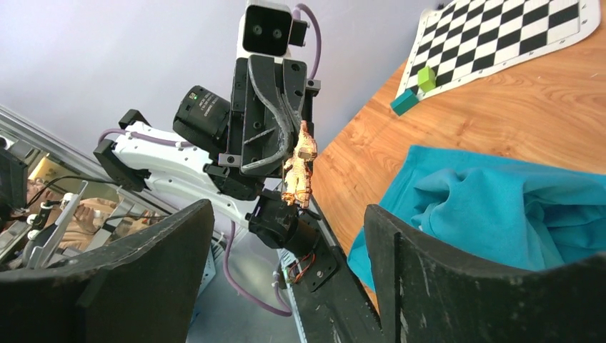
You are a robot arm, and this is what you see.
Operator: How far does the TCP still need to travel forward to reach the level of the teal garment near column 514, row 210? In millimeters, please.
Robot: 49 mm
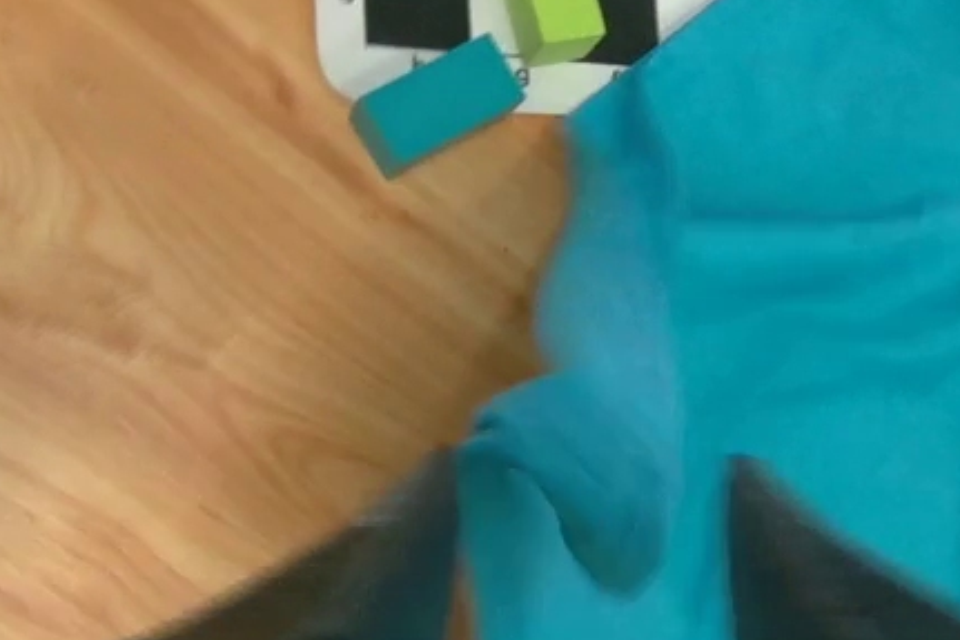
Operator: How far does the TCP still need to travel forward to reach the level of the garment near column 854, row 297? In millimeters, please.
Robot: 187 mm
